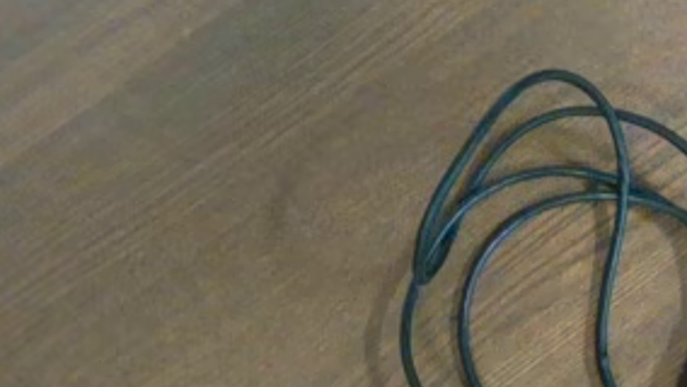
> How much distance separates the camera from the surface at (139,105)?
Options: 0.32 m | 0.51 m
0.51 m
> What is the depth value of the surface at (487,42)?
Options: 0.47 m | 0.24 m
0.47 m
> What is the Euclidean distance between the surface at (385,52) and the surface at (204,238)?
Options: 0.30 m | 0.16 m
0.16 m
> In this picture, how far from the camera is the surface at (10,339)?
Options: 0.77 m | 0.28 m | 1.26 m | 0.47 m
0.47 m
